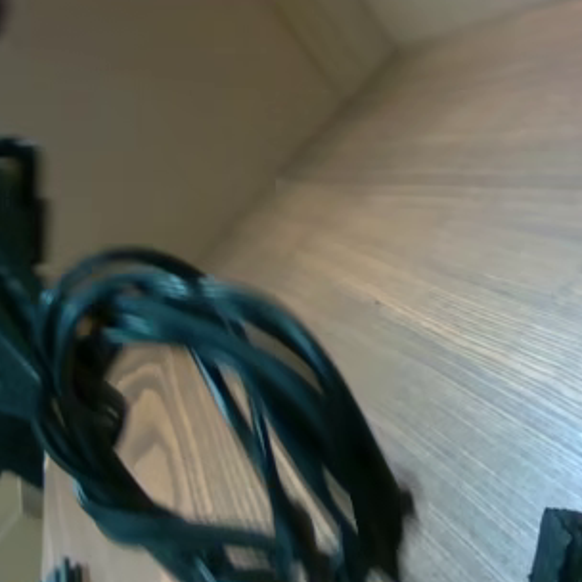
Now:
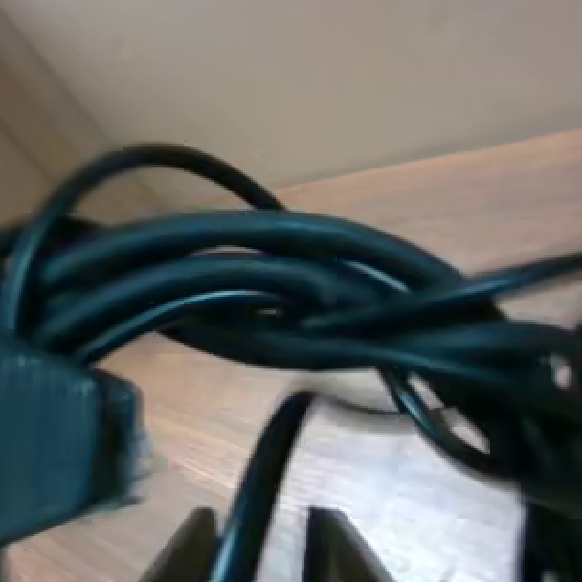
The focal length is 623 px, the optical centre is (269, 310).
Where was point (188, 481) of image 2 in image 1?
[384, 316]
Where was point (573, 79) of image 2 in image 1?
out of view
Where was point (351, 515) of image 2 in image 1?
[546, 364]
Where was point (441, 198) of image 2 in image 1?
out of view
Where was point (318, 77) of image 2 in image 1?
out of view
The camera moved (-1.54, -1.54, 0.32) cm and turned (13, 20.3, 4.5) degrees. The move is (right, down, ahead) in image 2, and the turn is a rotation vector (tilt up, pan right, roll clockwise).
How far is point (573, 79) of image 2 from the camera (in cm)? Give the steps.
In image 1: out of view, so can't triangulate
Depth ≈ 48.9 cm
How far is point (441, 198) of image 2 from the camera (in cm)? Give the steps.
In image 1: out of view, so can't triangulate
Depth ≈ 54.8 cm
